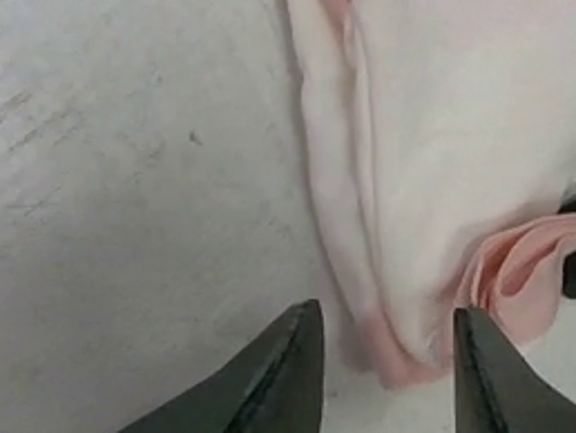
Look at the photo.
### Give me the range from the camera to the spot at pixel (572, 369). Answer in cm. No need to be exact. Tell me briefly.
21cm.

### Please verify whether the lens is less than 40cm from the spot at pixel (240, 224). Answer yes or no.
Yes

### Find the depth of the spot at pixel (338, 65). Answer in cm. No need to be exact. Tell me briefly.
About 18cm from the camera.

